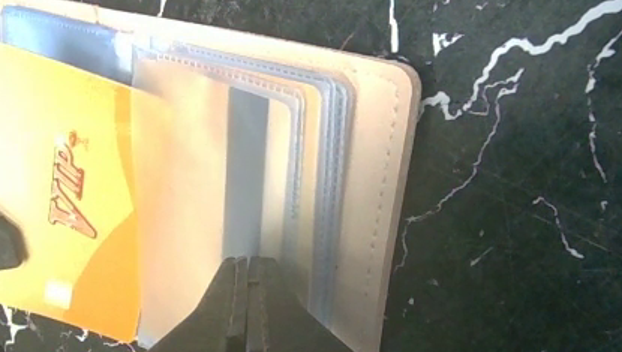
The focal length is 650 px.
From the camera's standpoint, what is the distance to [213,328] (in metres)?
0.101

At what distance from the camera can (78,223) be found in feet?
0.601

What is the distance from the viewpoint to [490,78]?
123 millimetres

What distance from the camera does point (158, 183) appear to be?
172 mm

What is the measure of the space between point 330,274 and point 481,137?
0.148 feet

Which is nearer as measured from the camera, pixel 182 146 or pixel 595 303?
pixel 595 303

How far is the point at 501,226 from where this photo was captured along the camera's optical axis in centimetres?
12.8

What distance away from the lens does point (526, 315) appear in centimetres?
12.9

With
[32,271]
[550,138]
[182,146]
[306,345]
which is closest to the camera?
[306,345]

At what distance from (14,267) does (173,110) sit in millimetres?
74

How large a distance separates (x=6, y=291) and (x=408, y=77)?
0.142 m

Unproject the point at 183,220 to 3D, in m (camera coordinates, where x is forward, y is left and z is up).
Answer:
(0.169, 0.034, -0.012)

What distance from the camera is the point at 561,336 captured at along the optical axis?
4.97 inches

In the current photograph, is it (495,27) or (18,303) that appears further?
(18,303)

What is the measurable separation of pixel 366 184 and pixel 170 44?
2.56 inches

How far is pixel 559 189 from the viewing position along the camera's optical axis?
0.120 meters

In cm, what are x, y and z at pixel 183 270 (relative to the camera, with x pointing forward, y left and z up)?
(17.4, 3.5, -2.6)

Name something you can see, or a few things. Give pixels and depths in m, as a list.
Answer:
- thin orange-yellow plastic credit card (66, 202): 0.181 m
- flat tan bifold card holder (381, 195): 0.136 m
